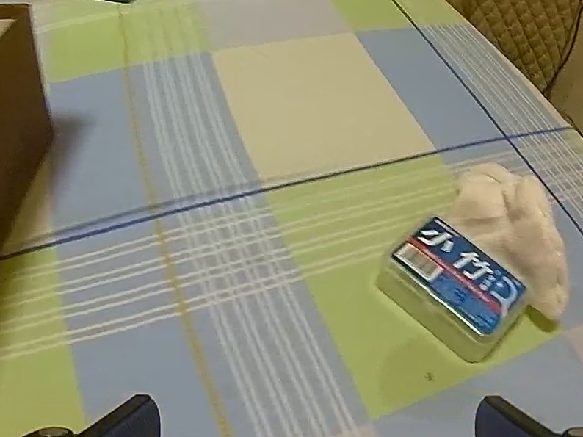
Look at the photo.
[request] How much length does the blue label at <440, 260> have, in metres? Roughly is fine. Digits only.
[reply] 0.08
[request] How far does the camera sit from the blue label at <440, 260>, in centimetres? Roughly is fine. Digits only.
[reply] 32
